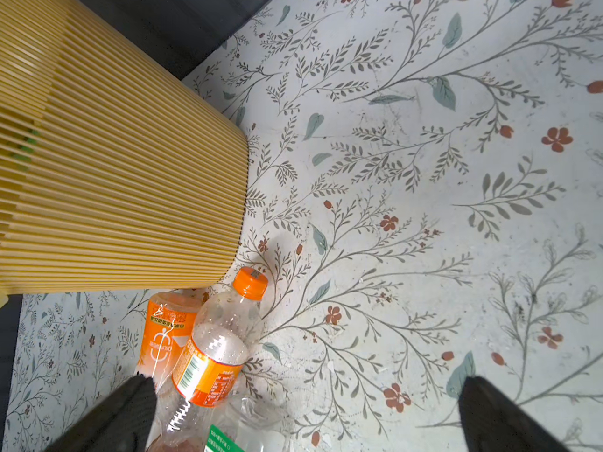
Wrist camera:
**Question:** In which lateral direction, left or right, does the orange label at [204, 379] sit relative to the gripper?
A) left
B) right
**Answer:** A

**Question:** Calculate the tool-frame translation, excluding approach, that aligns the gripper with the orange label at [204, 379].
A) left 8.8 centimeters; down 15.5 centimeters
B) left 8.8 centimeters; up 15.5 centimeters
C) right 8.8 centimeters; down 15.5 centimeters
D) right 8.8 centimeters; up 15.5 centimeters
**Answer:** A

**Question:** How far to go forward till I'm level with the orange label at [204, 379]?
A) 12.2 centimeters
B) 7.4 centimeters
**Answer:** A

